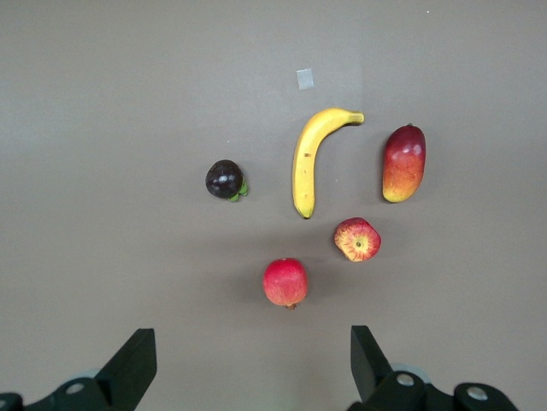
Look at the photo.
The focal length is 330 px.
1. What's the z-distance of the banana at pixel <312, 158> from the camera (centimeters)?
52.6 cm
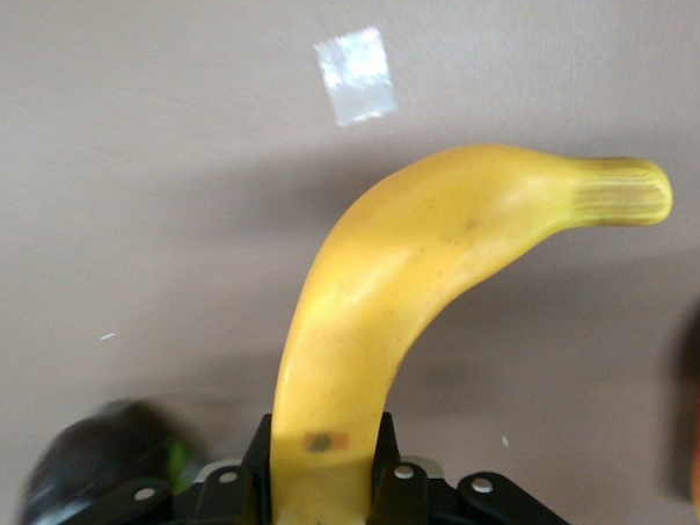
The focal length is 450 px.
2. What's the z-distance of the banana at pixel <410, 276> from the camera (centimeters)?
11.3 cm
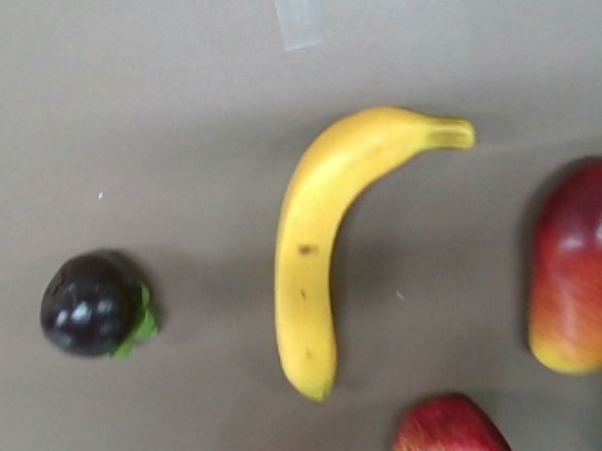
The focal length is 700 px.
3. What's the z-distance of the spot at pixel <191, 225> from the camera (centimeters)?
42.9 cm
